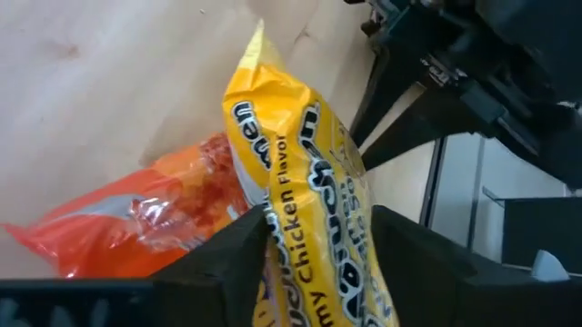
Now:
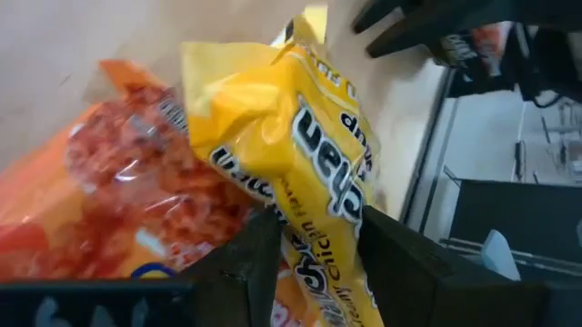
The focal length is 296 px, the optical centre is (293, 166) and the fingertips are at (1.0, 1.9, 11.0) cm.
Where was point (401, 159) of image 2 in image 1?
[408, 180]
